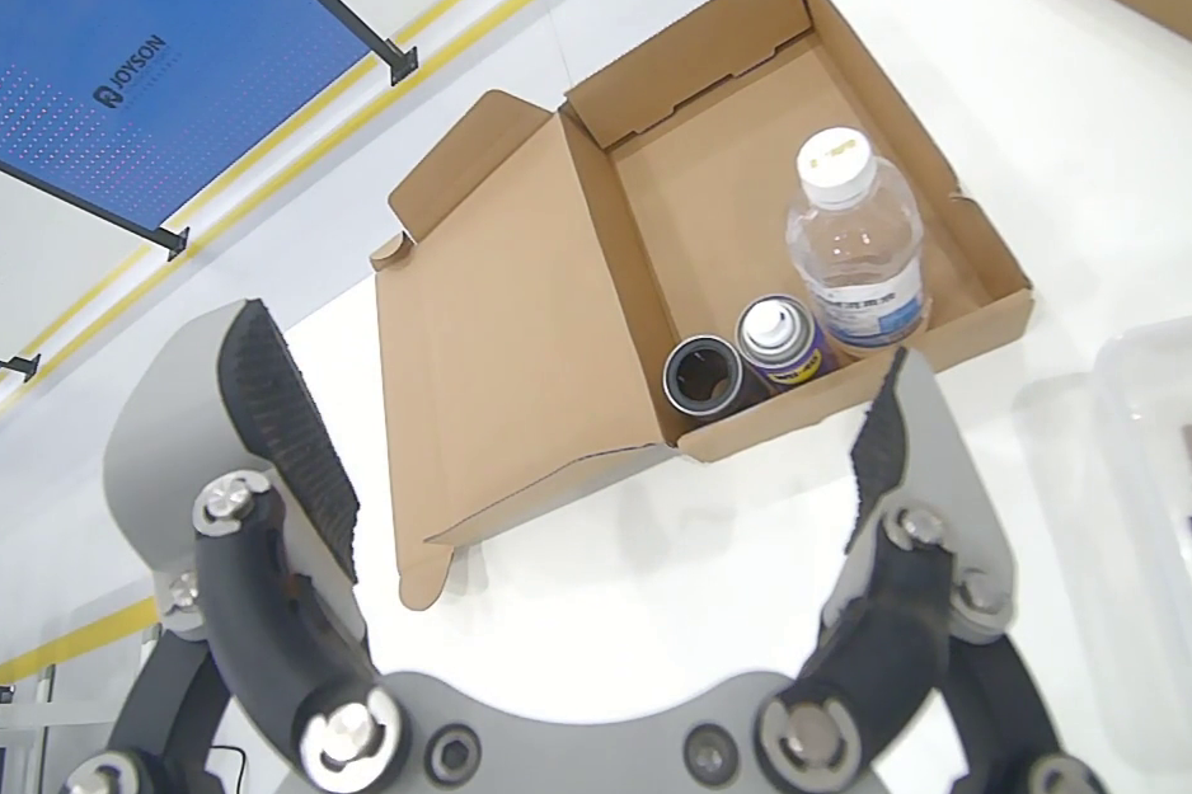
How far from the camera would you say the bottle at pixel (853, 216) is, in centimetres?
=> 26.5 cm from the camera.
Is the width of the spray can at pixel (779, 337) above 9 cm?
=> no
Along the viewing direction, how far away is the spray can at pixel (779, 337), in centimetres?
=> It's 32.2 cm away.
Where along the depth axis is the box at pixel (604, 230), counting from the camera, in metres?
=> The depth is 0.466 m.
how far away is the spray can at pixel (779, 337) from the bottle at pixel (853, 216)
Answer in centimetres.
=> Approximately 8.0 cm.
